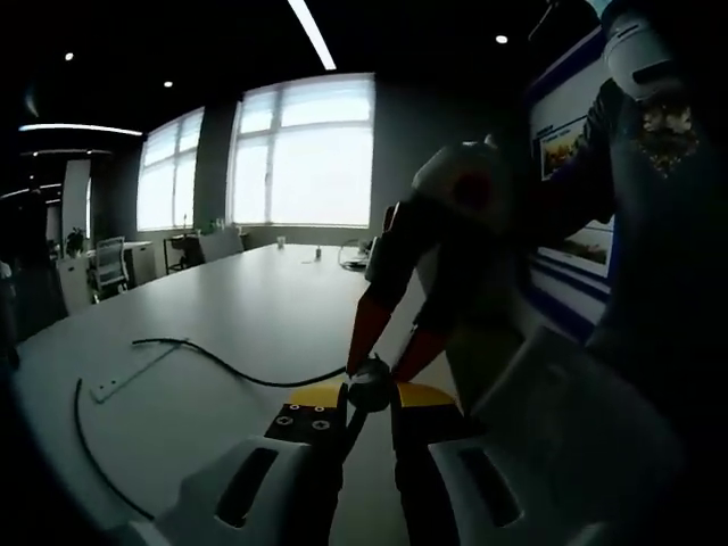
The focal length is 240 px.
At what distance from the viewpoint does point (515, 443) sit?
19.9 cm

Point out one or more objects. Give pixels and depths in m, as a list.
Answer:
- table (245, 330): 0.514 m
- gland (371, 387): 0.113 m

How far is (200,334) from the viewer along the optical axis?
18.05 inches

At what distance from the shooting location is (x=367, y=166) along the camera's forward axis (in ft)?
7.57

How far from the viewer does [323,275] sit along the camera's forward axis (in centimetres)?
104.4

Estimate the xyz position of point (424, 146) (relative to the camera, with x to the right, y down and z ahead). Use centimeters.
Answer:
(56.3, -126.9, 208.2)

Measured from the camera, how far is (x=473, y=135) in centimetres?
195.5

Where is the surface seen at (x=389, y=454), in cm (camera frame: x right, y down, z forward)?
(2.7, 21.6, 23.3)

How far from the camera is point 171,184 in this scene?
2.77 meters

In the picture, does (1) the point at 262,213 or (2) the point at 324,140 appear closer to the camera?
(2) the point at 324,140

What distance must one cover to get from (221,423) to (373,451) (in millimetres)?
209

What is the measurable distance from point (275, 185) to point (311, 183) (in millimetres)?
459

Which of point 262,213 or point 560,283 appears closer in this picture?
point 560,283

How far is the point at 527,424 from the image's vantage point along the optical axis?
0.20 metres

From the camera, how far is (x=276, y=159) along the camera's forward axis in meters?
2.46

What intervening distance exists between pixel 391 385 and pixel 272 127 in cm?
315.2

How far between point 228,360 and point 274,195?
2.56 m

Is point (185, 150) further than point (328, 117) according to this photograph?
Yes
